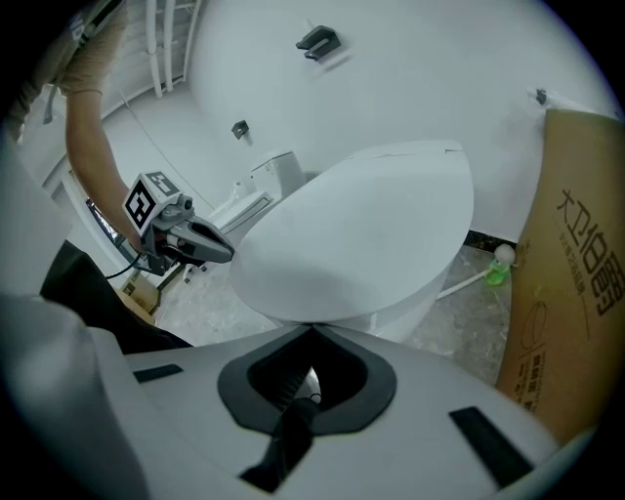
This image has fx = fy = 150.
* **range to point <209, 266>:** 1.542 metres
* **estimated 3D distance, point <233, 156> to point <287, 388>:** 2.410 metres
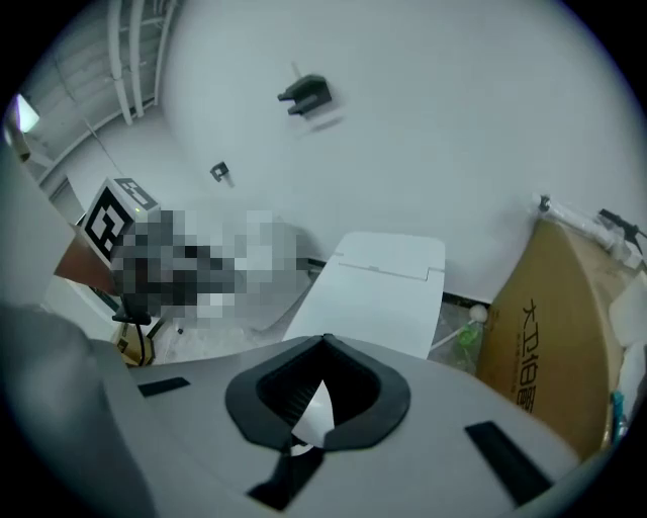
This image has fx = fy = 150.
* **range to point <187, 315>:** 1.438 metres
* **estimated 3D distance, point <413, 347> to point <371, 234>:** 0.443 metres
